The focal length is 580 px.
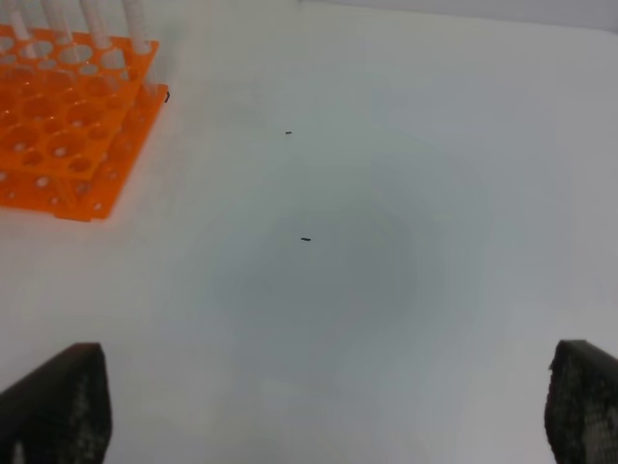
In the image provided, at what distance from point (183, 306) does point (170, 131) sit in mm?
184

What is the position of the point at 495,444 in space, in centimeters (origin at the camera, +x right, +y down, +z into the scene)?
(11.0, 12.1, 34.3)

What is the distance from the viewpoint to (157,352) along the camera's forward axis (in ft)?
1.248

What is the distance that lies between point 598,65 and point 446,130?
7.19 inches

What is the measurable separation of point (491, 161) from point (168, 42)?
1.135ft

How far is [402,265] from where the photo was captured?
423 millimetres

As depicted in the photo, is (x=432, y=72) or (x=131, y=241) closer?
(x=131, y=241)

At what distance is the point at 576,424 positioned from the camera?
11.0cm

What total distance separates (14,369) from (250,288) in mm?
158

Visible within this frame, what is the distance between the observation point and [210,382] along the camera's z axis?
1.205 feet

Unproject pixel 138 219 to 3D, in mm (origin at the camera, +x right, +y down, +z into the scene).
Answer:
(-130, -12, 451)

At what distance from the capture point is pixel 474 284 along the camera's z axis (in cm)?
41.2

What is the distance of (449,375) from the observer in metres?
0.369

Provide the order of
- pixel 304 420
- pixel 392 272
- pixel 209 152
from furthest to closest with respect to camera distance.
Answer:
pixel 209 152, pixel 392 272, pixel 304 420

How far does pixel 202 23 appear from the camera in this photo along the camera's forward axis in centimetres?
62.4

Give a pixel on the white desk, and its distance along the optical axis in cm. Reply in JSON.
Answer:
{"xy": [387, 289], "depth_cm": 41.0}

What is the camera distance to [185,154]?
1.631 feet

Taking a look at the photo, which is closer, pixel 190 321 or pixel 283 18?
pixel 190 321
